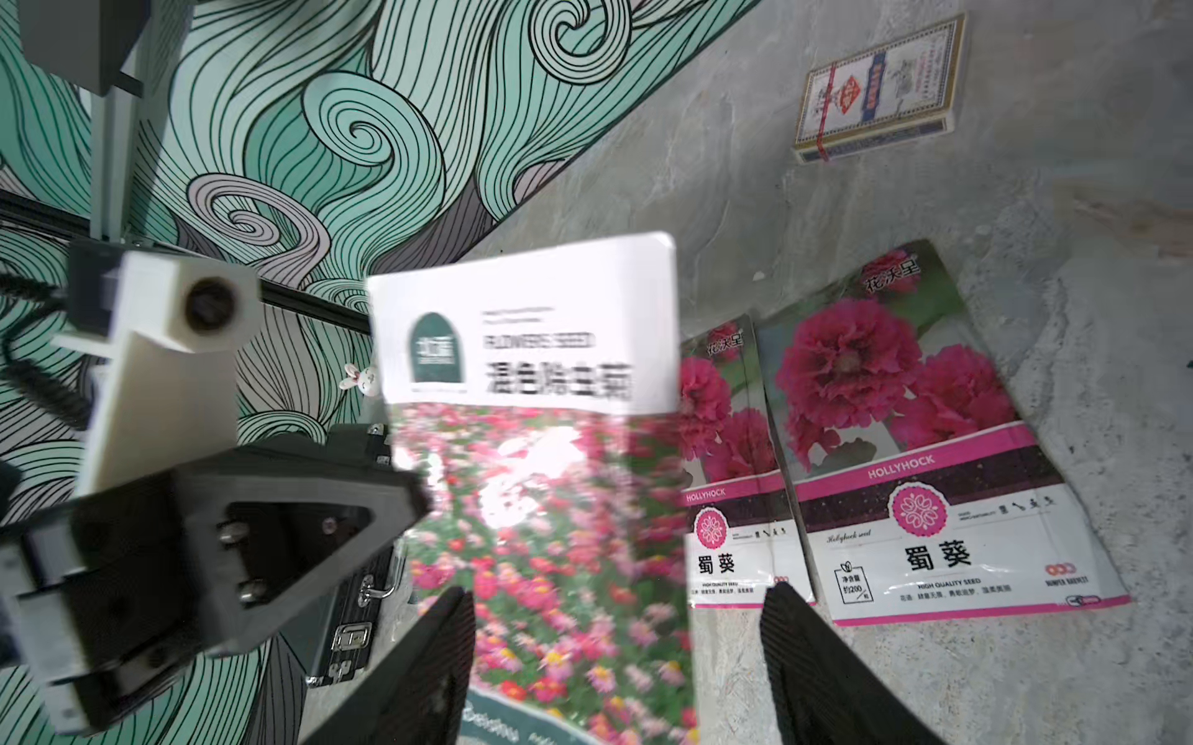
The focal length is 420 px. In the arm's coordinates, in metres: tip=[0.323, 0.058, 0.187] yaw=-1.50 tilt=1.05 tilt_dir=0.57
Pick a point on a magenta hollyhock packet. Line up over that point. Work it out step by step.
Magenta hollyhock packet: pixel (946, 521)
Spot straight below the gripper: (830, 582)
Offset right in the image ≈ 0.056 m
Offset up in the image ≈ 0.026 m
Image right, in the arm's axes = (cos(yaw), sin(yaw)) = (cos(-1.50), sin(-1.50)) = (0.071, -0.997)
Image up, in the arm's axes = (-sin(yaw), cos(yaw)) = (0.997, 0.071)
Move = offset right * image right + offset up * image up = 0.056 * (0.071, -0.997) + 0.026 * (0.997, 0.071) = (0.030, -0.054) m
Target = tip + move = (0.323, 0.058) + (0.030, -0.054) = (0.353, 0.004) m
Distance to move = sqrt(0.030^2 + (-0.054)^2) = 0.062 m
Lined up already (within 0.02 m)? 0.062 >= 0.02, so no
